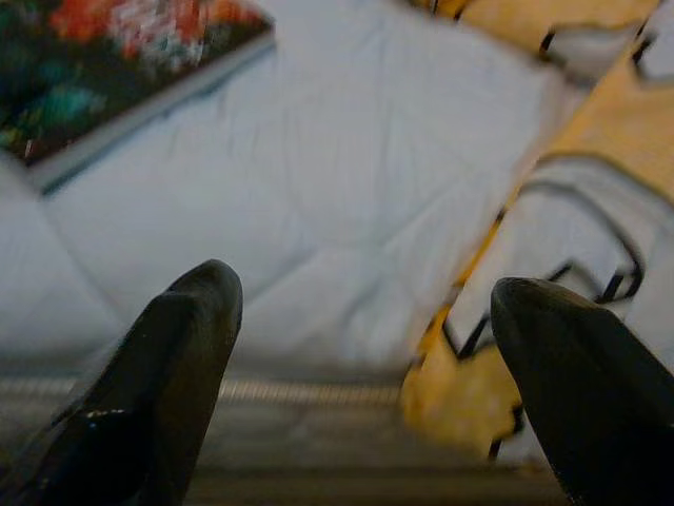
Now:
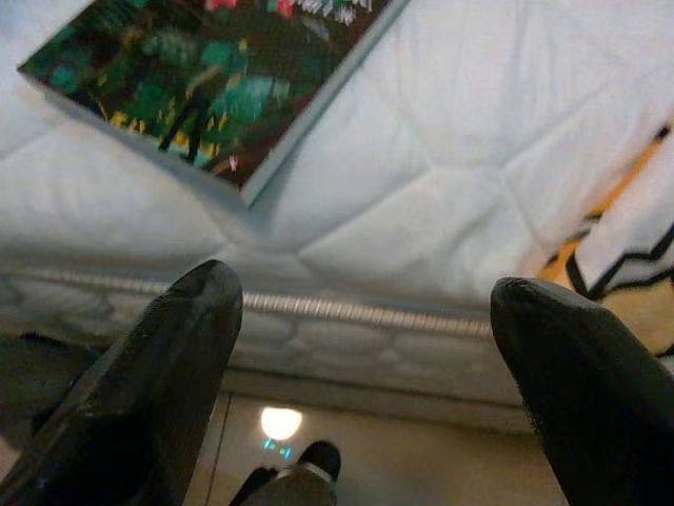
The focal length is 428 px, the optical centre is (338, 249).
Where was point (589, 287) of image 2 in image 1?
[462, 346]
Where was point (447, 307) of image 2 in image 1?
[346, 377]
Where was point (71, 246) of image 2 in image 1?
out of view
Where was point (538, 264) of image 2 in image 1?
[421, 329]
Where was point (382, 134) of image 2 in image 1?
[275, 220]
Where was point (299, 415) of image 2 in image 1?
out of view
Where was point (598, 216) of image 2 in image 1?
[462, 285]
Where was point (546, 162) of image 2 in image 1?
[417, 241]
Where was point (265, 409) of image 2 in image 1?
out of view
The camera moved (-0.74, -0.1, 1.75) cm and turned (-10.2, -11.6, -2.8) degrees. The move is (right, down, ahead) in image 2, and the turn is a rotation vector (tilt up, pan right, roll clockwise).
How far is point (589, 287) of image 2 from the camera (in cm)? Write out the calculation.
In image 1: (462, 346)
Lens distortion: small
Without the rotation = (462, 346) rotated by (10.2, 11.6, 2.8) degrees = (555, 281)
Shift in x = 555 − 589 = -34 px
Pixels from centre = 555 − 338 = 217 px
Depth = (focal length × move right − pixels from centre × move ahead) / shift = (428 × (-0.74) − 217 × 1.75) / (-34) = (-316.72 − 379.75) / (-34) = -696.47 / (-34) = 20.5 cm
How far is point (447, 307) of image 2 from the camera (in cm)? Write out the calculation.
In image 1: (346, 377)
Lens distortion: small
Without the rotation = (346, 377) rotated by (10.2, 11.6, 2.8) degrees = (428, 301)
Shift in x = 428 − 447 = -19 px
Pixels from centre = 428 − 338 = 90 px
Depth = (focal length × move right − pixels from centre × move ahead) / shift = (428 × (-0.74) − 90 × 1.75) / (-19) = (-316.72 − 157.5) / (-19) = -474.22 / (-19) = 25.0 cm
